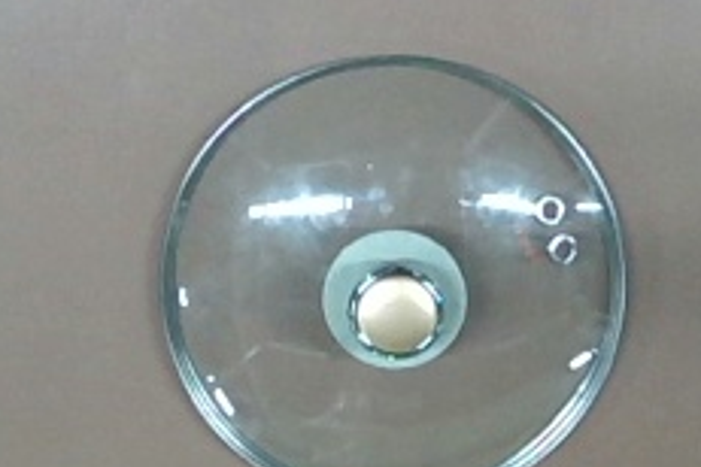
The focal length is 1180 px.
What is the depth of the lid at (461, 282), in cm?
61.6
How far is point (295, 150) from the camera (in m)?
0.613
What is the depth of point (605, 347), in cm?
61.3
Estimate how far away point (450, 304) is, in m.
0.573
